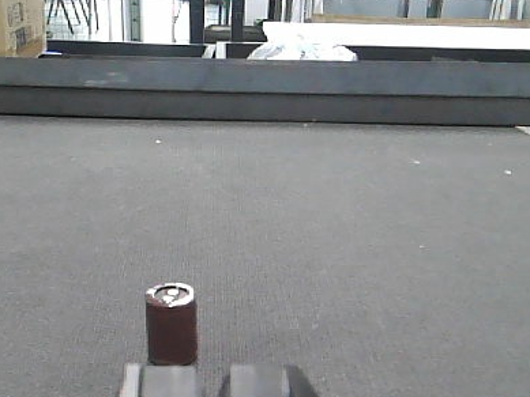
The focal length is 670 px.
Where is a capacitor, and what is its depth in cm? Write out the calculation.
Location: (169, 322)
Endpoints: (145, 325), (196, 323)
Span in pixels = √((196 - 145)² + (325 - 323)²) = 51 px
True span ≈ 2.9 cm
Depth = focal length × true span / span in pixels = 670 × 2.9 / 51 = 38.1 cm
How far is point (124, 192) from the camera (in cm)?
65.4
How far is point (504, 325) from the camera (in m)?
0.439
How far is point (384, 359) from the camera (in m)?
0.401
